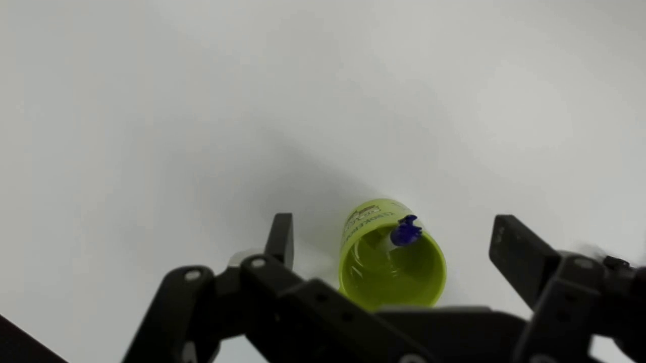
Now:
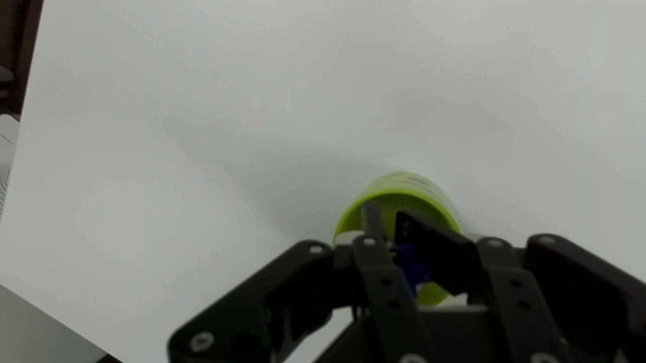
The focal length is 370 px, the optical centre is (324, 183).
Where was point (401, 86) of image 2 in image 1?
[347, 136]
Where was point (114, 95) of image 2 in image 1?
[71, 70]
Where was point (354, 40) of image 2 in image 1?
[316, 87]
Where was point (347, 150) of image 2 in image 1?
[291, 176]
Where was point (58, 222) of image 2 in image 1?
out of view
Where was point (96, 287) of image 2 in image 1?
[8, 253]
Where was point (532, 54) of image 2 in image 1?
[449, 137]
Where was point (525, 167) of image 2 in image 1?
[426, 220]
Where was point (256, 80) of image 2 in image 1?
[221, 96]
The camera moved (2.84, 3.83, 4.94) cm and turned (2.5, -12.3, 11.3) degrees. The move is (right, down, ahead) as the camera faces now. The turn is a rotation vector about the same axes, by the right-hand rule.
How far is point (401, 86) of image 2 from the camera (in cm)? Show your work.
Same point in image 1: (347, 136)
Lens distortion: small
Without the rotation = (347, 136) rotated by (-2.5, 12.3, -11.3) degrees = (420, 139)
Disparity in y = 139 − 86 = 53 px
Pixels from centre = 139 − 183 = -44 px
Depth = (focal length × move down − pixels from centre × move ahead) / disparity = (370 × 3.83 − (-44) × 4.94) / 53 = (1417.1 − (-217.36)) / 53 = 1634.46 / 53 = 30.8 cm
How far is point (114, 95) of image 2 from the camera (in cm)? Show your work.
Same point in image 1: (71, 70)
Lens distortion: small
Without the rotation = (71, 70) rotated by (-2.5, 12.3, -11.3) degrees = (162, 137)
Disparity in x = 162 − 114 = 48 px
Pixels from centre = 162 − 324 = -162 px
Depth = (focal length × move right − pixels from centre × move ahead) / disparity = (370 × 2.84 − (-162) × 4.94) / 48 = (1050.8 − (-800.28)) / 48 = 1851.08 / 48 = 38.6 cm
